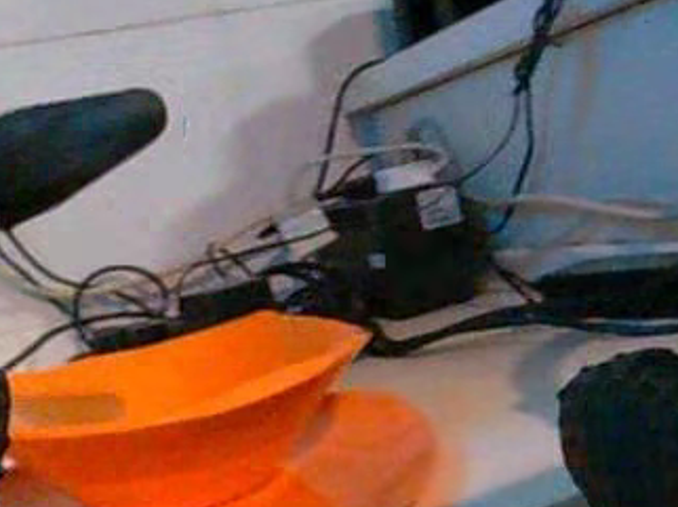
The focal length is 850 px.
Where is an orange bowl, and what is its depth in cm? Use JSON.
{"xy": [182, 426], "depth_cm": 29.2}
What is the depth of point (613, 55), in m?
0.566
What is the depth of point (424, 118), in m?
0.826
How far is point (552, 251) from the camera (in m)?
0.674
